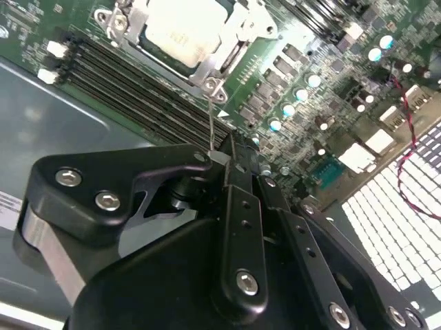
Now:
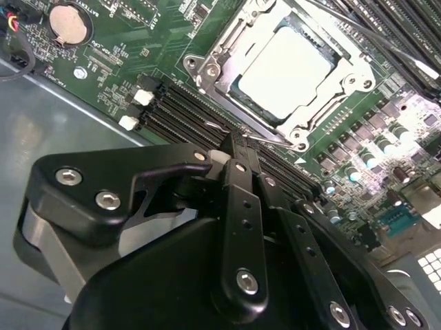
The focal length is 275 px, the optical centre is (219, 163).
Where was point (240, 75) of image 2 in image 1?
[145, 24]
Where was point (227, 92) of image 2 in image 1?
[137, 43]
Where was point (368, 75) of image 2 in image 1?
[269, 21]
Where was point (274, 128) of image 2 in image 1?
[188, 78]
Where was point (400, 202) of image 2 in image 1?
[323, 151]
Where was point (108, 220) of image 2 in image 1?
on the gripper
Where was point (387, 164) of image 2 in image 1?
[307, 114]
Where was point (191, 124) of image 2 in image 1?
[112, 79]
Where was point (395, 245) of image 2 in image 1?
[325, 196]
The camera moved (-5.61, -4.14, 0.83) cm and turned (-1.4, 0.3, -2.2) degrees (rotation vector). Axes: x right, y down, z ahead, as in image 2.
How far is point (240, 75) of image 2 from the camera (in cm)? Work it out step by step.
Match in image 1: (145, 24)
Lens distortion: small
Corrected for the turn = (145, 24) rotated by (1.4, -0.3, 2.2) degrees = (148, 12)
Disparity in x = 148 - 240 = -92 px
Pixels from centre = 148 - 219 = -71 px
Depth = (focal length * move right - pixels from centre * move ahead) / disparity = (275 * (-5.61) - (-71) * 0.83) / (-92) = (-1542.75 - (-58.93)) / (-92) = -1483.82 / (-92) = 16.1 cm
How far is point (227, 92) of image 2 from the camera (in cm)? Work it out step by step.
Match in image 1: (137, 43)
Lens distortion: small
Corrected for the turn = (137, 43) rotated by (1.4, -0.3, 2.2) degrees = (139, 32)
Disparity in x = 139 - 227 = -88 px
Pixels from centre = 139 - 219 = -80 px
Depth = (focal length * move right - pixels from centre * move ahead) / disparity = (275 * (-5.61) - (-80) * 0.83) / (-88) = (-1542.75 - (-66.4)) / (-88) = -1476.35 / (-88) = 16.8 cm
